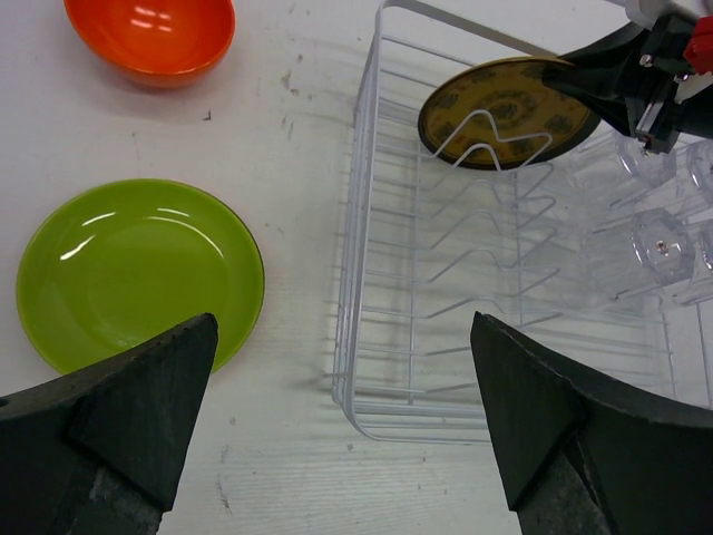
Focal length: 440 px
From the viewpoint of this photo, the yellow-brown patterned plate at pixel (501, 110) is 36 cm away.
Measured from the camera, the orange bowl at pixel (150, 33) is 34 cm away.
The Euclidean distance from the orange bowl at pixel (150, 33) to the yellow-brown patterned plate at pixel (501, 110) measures 29 cm.
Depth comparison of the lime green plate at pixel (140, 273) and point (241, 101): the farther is point (241, 101).
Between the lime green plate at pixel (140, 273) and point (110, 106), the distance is 14 cm.
